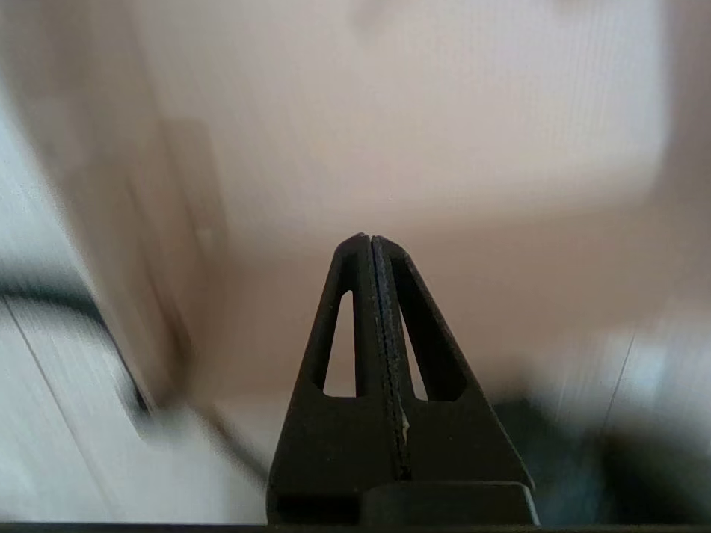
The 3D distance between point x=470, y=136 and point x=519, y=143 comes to three centimetres.
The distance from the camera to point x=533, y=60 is twenty-seven centimetres.
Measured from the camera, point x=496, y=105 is twenty-eight centimetres away.
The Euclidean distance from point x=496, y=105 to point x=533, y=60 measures three centimetres.
